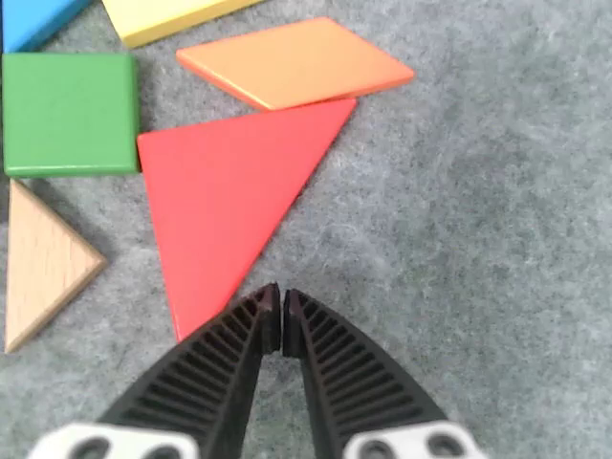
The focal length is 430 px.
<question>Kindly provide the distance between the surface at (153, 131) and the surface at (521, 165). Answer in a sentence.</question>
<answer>The Euclidean distance from the surface at (153, 131) to the surface at (521, 165) measures 12.5 cm.</answer>
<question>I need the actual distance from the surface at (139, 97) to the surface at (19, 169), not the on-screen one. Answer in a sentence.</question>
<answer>Going straight from the surface at (139, 97) to the surface at (19, 169) covers 4.1 cm.</answer>
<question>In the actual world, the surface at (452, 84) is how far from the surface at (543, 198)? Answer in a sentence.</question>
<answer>The straight-line distance between the surface at (452, 84) and the surface at (543, 198) is 5.0 cm.</answer>
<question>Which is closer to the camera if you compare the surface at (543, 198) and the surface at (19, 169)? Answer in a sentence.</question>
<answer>The surface at (543, 198) and the surface at (19, 169) differ in depth, and the closer of them is the surface at (19, 169).</answer>
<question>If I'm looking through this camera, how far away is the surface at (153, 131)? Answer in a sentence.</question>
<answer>Measured from the camera, the surface at (153, 131) is 14.1 cm away.</answer>
